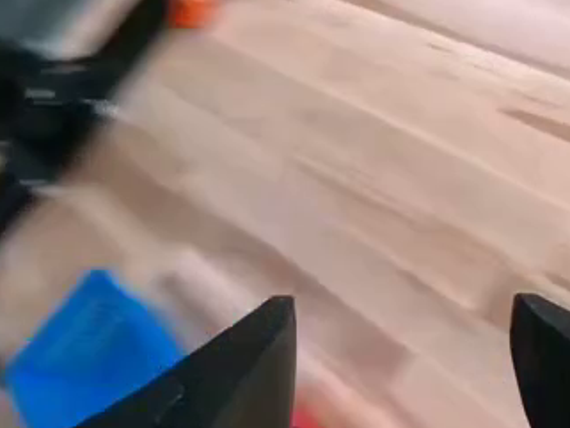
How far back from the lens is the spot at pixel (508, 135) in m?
about 0.40 metres
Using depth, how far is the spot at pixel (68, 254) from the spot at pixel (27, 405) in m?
about 0.18 metres
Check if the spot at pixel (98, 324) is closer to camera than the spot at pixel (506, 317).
no
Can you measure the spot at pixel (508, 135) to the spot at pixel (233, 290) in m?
about 0.24 metres
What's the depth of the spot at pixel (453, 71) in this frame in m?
about 0.45 metres
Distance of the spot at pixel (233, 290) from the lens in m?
about 0.47 metres
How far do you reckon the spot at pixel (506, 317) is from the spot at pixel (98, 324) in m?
about 0.33 metres
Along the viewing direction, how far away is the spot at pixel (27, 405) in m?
about 0.45 metres
